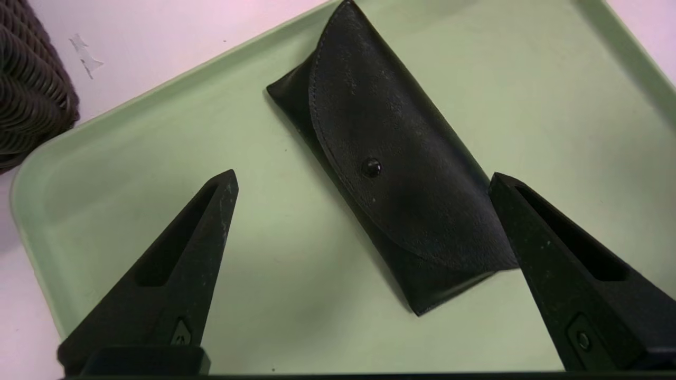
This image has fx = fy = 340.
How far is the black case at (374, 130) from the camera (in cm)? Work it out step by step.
Actual size ≈ 15.1 cm
Endpoints: (318, 44), (475, 283)
Apparent size = sqrt((475 - 318)^2 + (283 - 44)^2) = 286 px
Depth = focal length * actual size / apparent size = 340 * 15.1 / 286 = 18.0 cm
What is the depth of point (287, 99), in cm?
20.1
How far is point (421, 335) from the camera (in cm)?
19.2
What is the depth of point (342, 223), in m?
0.20
